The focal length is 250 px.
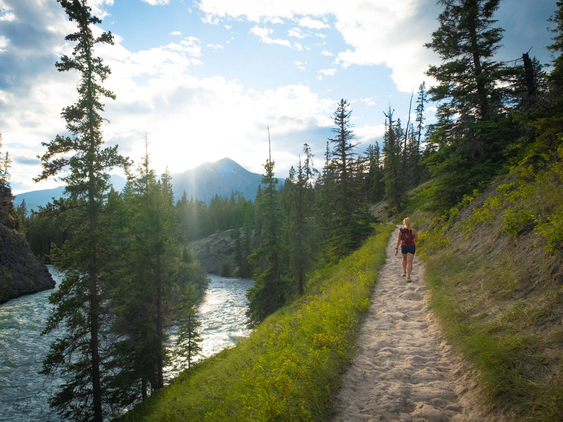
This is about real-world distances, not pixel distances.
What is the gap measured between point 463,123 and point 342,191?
38.8 feet

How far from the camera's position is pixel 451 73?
14.3m

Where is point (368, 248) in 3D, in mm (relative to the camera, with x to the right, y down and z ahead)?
(5710, 2512, 16976)

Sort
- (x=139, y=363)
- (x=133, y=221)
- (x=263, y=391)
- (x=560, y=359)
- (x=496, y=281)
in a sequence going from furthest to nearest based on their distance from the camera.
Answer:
(x=133, y=221) → (x=139, y=363) → (x=496, y=281) → (x=263, y=391) → (x=560, y=359)

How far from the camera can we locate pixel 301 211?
101 ft

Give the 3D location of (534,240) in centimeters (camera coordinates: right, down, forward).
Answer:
(564, 67, 594)

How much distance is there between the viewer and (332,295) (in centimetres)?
997

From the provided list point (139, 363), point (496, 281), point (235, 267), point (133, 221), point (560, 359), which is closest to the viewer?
point (560, 359)

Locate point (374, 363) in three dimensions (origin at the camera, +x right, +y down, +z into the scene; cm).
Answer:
(185, 306, 518)

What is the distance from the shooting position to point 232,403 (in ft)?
19.0

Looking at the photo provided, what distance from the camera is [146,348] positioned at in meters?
15.5

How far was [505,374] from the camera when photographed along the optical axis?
3694 millimetres

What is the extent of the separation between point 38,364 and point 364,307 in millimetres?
25526

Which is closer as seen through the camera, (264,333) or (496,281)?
(496,281)

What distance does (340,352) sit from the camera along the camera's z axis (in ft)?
17.5

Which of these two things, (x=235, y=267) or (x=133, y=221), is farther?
(x=235, y=267)

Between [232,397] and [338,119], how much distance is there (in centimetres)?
2709

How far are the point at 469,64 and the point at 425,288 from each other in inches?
528

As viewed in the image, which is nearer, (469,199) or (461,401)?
(461,401)

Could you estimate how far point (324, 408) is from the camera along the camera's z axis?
4.19m

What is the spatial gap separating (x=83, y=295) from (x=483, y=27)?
83.3ft

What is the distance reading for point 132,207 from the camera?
2031cm

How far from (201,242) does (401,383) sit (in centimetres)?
7749
